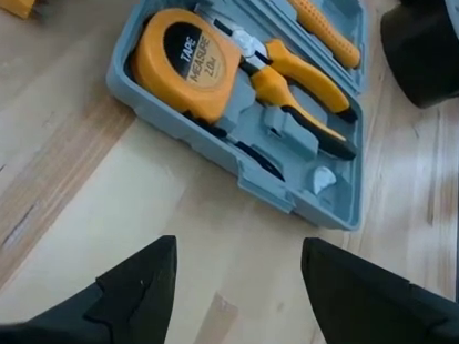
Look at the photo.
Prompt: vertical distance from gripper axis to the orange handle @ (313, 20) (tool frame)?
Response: Up 86 mm.

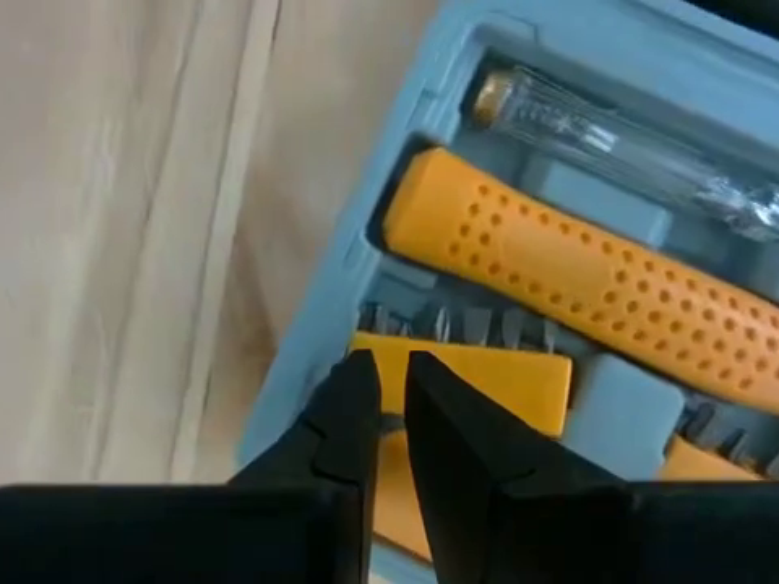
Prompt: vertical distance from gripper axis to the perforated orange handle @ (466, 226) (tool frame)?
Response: Up 30 mm.

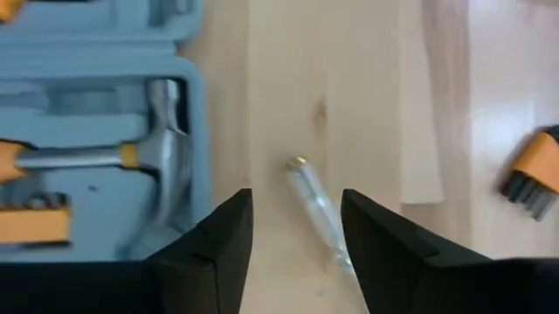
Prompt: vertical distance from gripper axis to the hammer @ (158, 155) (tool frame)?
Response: Up 7 mm.

